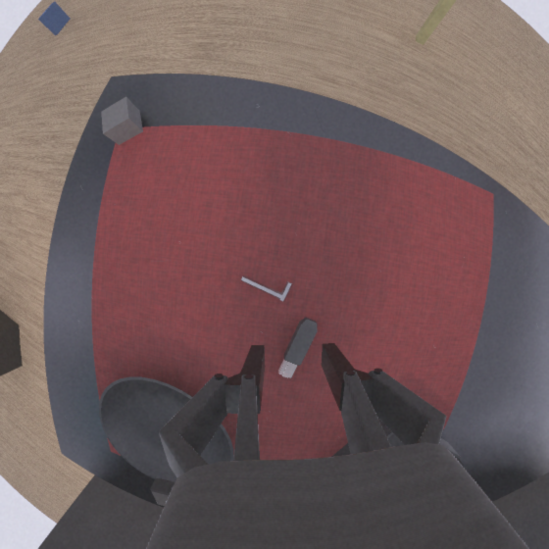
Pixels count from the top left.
How far away does point 46,360 sit from the point where this was shot in centimetres? Use a full sentence.
From the viewpoint of this photo, point 46,360 is 21.6 centimetres away.
Quick one: depth of point 226,211 in centimetres? Use a full sentence.
The estimated depth of point 226,211 from the camera is 20.4 centimetres.
Please tell me the depth of the hex key at 269,289 as seen from the camera. I need it in centimetres. Use a full sentence.
Looking through the camera, the hex key at 269,289 is about 20.4 centimetres away.
Which one is less deep in the scene, the bowl at 141,422 or point 46,107? Use a full sentence.
From the camera's viewpoint, the closer of the bowl at 141,422 and point 46,107 is the bowl at 141,422.
Tell me the distance from the camera to the plug at 298,346. I need it in centimetres. Use a full sentence.
The range from the camera to the plug at 298,346 is 19.9 centimetres.
